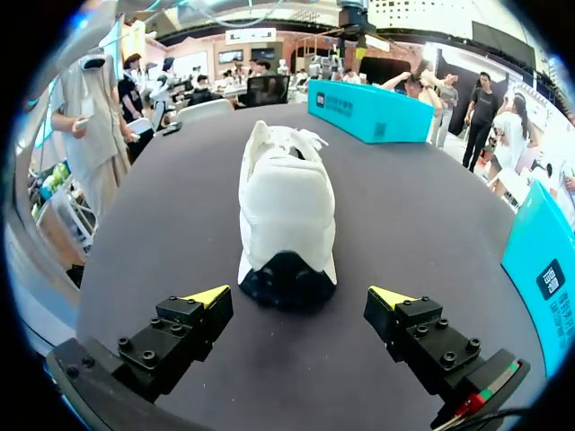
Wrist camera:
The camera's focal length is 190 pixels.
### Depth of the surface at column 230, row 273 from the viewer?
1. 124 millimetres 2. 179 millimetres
2

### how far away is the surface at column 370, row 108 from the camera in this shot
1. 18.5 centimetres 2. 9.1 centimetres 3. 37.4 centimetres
3

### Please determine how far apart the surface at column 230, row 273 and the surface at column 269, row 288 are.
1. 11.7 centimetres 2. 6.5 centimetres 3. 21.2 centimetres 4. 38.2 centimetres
2

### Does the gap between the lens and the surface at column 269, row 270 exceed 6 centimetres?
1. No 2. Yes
2

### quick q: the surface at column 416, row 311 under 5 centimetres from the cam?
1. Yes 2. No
2

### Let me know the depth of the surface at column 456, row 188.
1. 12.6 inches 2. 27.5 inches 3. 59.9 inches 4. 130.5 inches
1

